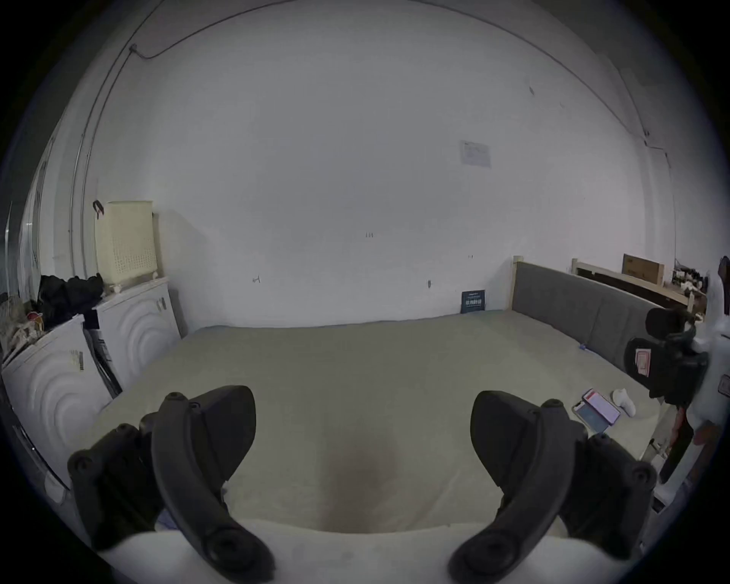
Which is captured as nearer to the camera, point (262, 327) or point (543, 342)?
point (543, 342)

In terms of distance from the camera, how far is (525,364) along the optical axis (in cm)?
64.7

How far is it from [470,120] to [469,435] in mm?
1590

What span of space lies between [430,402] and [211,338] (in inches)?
42.98

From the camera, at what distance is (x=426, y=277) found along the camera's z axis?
119.8cm

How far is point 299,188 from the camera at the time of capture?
3.300ft

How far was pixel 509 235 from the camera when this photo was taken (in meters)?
1.181

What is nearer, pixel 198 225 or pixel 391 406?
pixel 391 406

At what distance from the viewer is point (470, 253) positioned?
3.899 ft

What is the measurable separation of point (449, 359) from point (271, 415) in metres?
0.647

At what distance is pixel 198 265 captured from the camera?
1046 millimetres

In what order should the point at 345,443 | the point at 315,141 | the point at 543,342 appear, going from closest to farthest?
the point at 345,443 < the point at 543,342 < the point at 315,141

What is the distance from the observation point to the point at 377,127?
0.947 m

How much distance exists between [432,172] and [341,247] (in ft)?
2.178

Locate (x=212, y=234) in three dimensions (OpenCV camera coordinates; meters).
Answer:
(-0.880, -0.338, 1.012)

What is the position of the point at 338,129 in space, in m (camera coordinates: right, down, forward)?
(-0.142, -0.875, 0.933)

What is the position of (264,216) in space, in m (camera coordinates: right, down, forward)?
(-0.541, -0.410, 1.023)

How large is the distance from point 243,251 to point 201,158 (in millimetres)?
672

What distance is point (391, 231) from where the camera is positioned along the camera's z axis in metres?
1.114

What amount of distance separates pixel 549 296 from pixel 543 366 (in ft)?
1.540

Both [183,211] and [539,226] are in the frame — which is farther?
[539,226]

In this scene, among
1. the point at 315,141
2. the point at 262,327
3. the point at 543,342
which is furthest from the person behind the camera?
the point at 262,327

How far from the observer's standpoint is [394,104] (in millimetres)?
910
